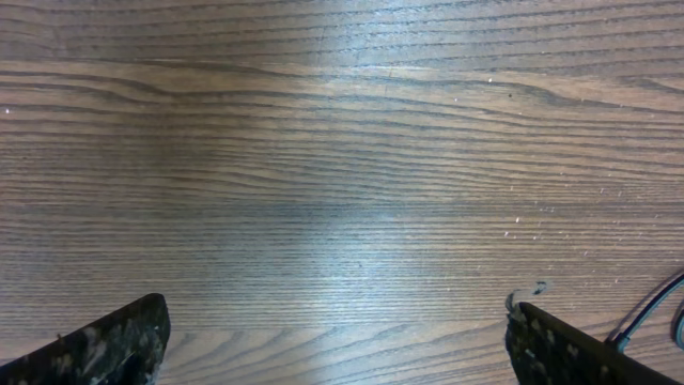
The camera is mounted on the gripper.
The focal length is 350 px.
**Question:** Say the depth of the surface at <656, 301>.
**Answer:** 24.5cm

**Question:** Say the depth of the surface at <47, 107>.
**Answer:** 16.3cm

**Question:** Say the depth of the surface at <416, 288>.
**Answer:** 22.5cm

